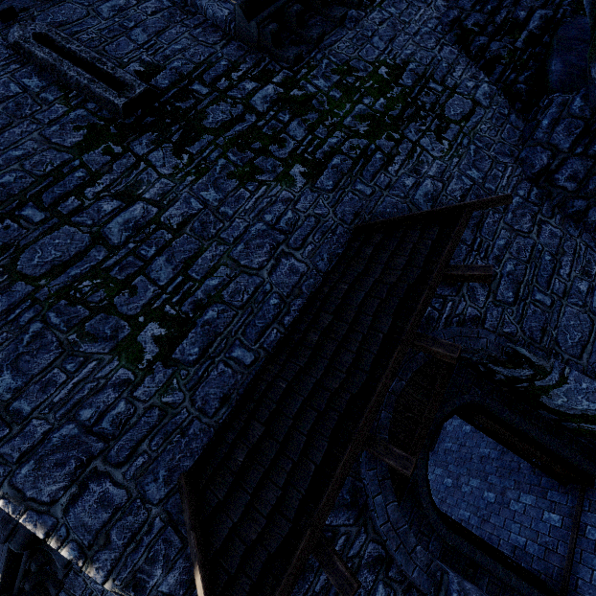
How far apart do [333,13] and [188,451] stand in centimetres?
880

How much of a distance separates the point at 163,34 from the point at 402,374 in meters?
7.58

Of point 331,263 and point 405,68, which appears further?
point 405,68

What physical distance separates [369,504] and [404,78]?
7.92 metres

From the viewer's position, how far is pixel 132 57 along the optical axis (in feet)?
18.4

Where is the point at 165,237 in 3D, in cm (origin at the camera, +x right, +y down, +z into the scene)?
(-195, -89, 449)

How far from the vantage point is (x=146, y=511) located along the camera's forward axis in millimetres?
3354

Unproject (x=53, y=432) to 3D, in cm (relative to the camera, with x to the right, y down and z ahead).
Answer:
(-276, 152, 348)

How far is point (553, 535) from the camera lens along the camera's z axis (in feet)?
16.9

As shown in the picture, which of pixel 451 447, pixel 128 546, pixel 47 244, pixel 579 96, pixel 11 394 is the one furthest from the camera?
pixel 451 447

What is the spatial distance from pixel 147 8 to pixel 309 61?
3426 millimetres

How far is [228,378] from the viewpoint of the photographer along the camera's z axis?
3.95m

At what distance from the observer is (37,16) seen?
221 inches

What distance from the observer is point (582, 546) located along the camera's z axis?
4.70 metres

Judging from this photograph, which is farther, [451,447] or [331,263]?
[451,447]

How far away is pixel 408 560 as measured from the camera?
11.3 ft

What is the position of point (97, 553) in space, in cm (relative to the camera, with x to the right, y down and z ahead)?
(-211, 268, 324)

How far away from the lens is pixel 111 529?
3.26 metres

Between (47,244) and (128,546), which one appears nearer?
(128,546)

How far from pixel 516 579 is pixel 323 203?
241 inches

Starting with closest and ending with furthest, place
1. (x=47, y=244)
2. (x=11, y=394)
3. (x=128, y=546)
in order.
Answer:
(x=128, y=546) → (x=11, y=394) → (x=47, y=244)

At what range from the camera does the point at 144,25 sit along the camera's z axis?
5962 millimetres

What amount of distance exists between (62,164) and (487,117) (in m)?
8.08
